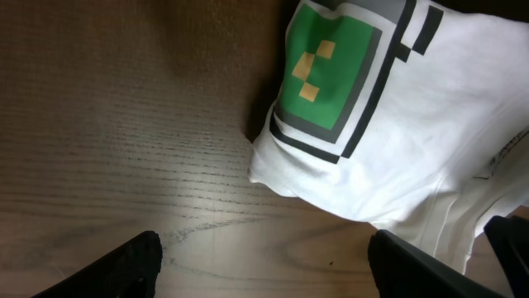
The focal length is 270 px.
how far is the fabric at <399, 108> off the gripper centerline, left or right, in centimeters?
Right by 7.9 centimeters
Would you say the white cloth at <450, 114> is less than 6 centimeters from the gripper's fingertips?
No
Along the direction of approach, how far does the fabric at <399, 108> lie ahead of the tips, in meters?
0.081 meters
